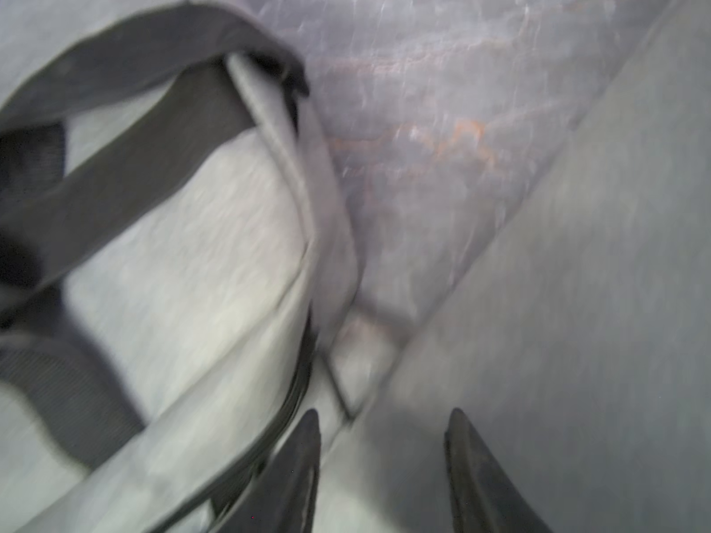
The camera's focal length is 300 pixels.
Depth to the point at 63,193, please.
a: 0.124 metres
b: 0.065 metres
a
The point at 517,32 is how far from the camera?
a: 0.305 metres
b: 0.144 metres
b
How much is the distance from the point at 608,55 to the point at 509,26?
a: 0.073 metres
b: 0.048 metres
b
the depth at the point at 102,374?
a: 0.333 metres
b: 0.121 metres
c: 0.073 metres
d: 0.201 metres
b
